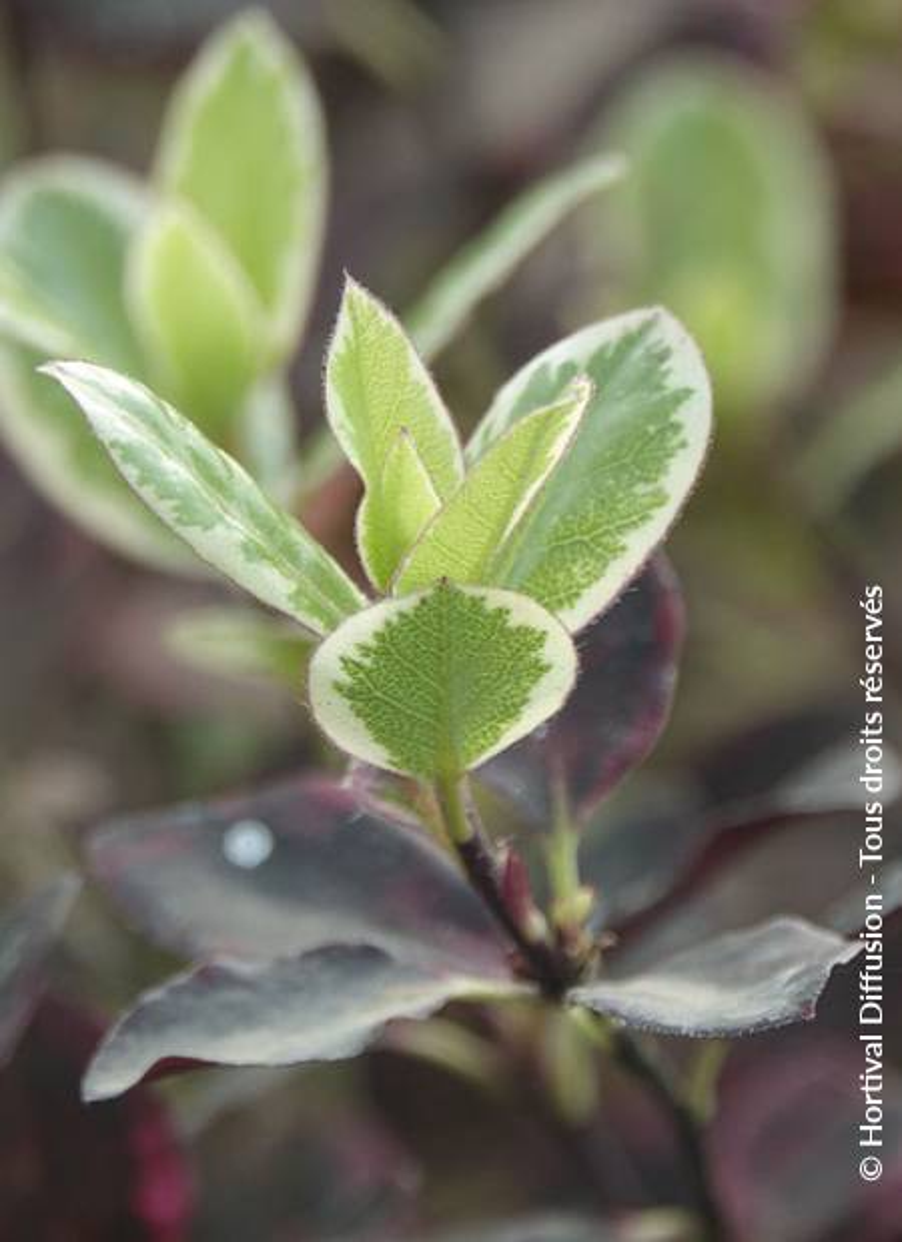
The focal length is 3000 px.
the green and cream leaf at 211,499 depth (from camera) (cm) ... 23.3
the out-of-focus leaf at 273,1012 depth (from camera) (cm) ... 25.8
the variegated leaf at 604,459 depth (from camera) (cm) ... 24.8
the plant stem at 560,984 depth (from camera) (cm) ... 26.1
